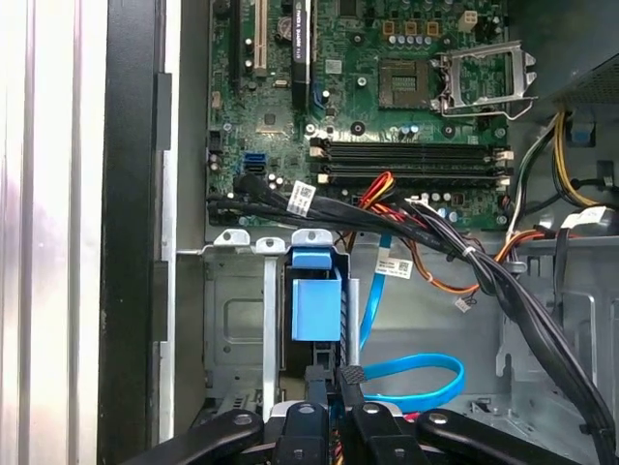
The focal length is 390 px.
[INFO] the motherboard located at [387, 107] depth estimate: 31.3 centimetres
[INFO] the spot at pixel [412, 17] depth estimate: 31.8 centimetres
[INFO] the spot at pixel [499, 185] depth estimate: 29.9 centimetres
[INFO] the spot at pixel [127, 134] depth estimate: 14.9 centimetres
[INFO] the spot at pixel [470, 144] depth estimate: 30.9 centimetres
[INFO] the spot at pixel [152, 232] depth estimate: 15.1 centimetres
